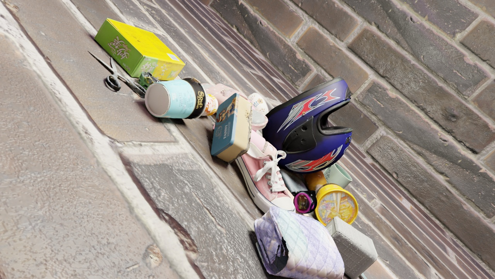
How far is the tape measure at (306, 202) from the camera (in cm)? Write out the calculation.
Opposite edges: (305, 190), (305, 213)
True size ≈ 5.6 cm
Size in the image = 213 - 190 = 23 px
Focal length ≈ 350 px
Depth = focal length · true size / size in the image = 350 · 5.6 / 23 = 85.2 cm
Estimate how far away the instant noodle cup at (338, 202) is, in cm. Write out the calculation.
Opposite edges: (314, 209), (358, 209)
True size ≈ 12.8 cm
Size in the image = 358 - 314 = 44 px
Depth = focal length · true size / size in the image = 350 · 12.8 / 44 = 101.8 cm
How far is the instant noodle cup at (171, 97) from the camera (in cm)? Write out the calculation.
Opposite edges: (144, 97), (206, 97)
True size ≈ 14.7 cm
Size in the image = 206 - 144 = 62 px
Depth = focal length · true size / size in the image = 350 · 14.7 / 62 = 83.0 cm
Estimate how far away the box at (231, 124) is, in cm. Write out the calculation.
Opposite edges: (237, 93), (227, 162)
True size ≈ 17.6 cm
Size in the image = √((237 - 227)² + (162 - 93)²) = 70 px
Depth = focal length · true size / size in the image = 350 · 17.6 / 70 = 88.0 cm
